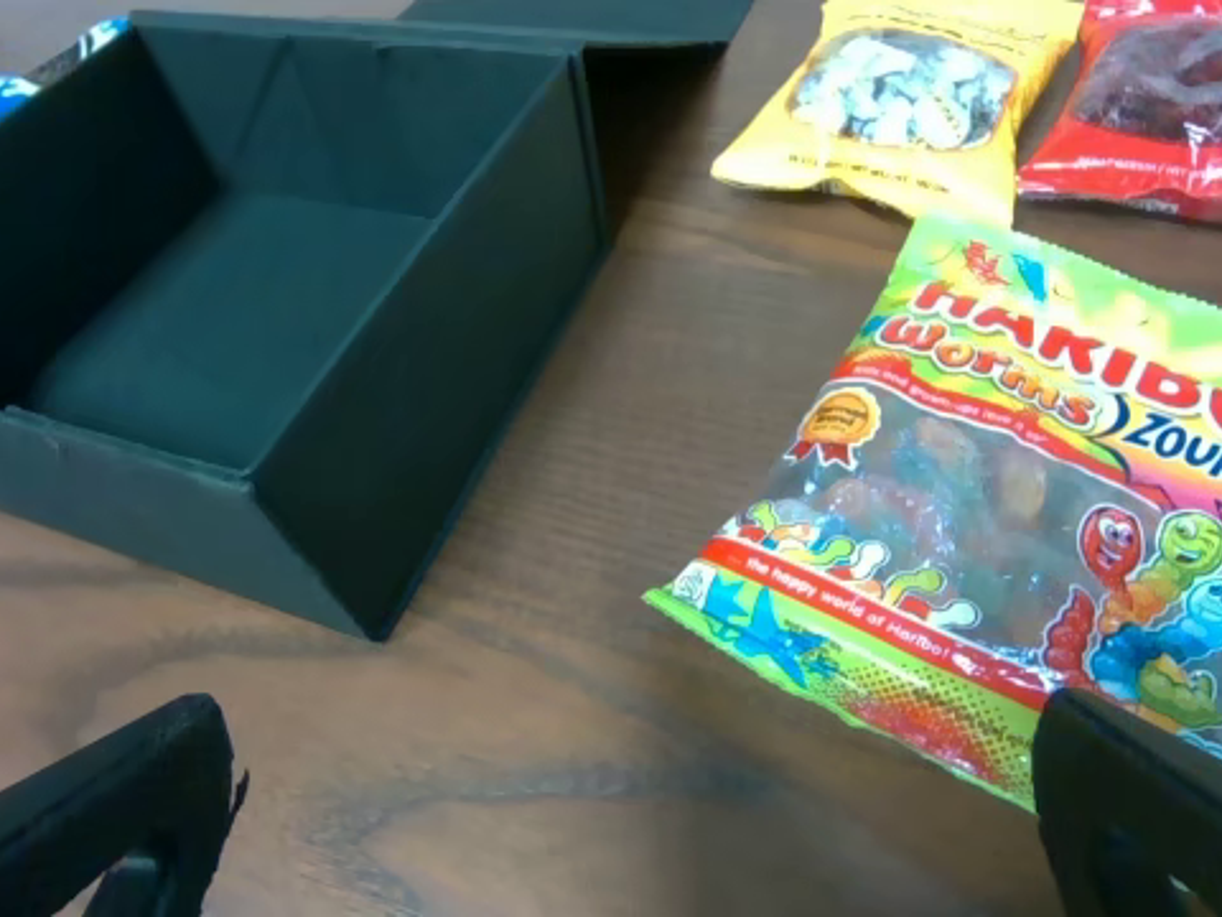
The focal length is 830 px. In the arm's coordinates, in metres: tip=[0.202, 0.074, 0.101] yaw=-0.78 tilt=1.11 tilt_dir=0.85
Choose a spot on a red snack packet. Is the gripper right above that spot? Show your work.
Red snack packet: at (1205, 128)
Spot straight below the gripper: below the image
Gap right in the image ≈ 0.194 m
Gap up in the image ≈ 0.236 m
Image right, in the arm's axes = (cos(yaw), sin(yaw)) = (cos(-0.78), sin(-0.78)) = (0.711, -0.703)
Image up, in the arm's axes = (-sin(yaw), cos(yaw)) = (0.703, 0.711)
Move = gap right × image right + gap up × image up = 0.194 × (0.711, -0.703) + 0.236 × (0.703, 0.711) = (0.304, 0.031) m
Target = tip + move = (0.202, 0.074) + (0.304, 0.031) = (0.506, 0.105) m
Length of the move = √(0.304² + 0.031²) = 0.306 m
Lined up (within 0.02 m)? 0.306 ≥ 0.02, so no
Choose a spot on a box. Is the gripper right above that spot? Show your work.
Box: at (187, 322)
Spot straight below the gripper: below the image
Gap right in the image ≈ -0.191 m
Gap up in the image ≈ 0.219 m
Image right, in the arm's axes = (cos(yaw), sin(yaw)) = (cos(-0.78), sin(-0.78)) = (0.711, -0.703)
Image up, in the arm's axes = (-sin(yaw), cos(yaw)) = (0.703, 0.711)
Move = gap right × image right + gap up × image up = -0.191 × (0.711, -0.703) + 0.219 × (0.703, 0.711) = (0.018, 0.290) m
Target = tip + move = (0.202, 0.074) + (0.018, 0.290) = (0.220, 0.364) m
Length of the move = √(0.018² + 0.290²) = 0.291 m
Lined up (within 0.02 m)? 0.291 ≥ 0.02, so no
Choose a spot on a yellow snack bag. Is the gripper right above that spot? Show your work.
Yellow snack bag: at (889, 123)
Spot straight below the gripper: below the image
Gap right in the image ≈ 0.092 m
Gap up in the image ≈ 0.261 m
Image right, in the arm's axes = (cos(yaw), sin(yaw)) = (cos(-0.78), sin(-0.78)) = (0.711, -0.703)
Image up, in the arm's axes = (-sin(yaw), cos(yaw)) = (0.703, 0.711)
Move = gap right × image right + gap up × image up = 0.092 × (0.711, -0.703) + 0.261 × (0.703, 0.711) = (0.249, 0.121) m
Target = tip + move = (0.202, 0.074) + (0.249, 0.121) = (0.451, 0.195) m
Length of the move = √(0.249² + 0.121²) = 0.277 m
Lined up (within 0.02 m)? 0.277 ≥ 0.02, so no
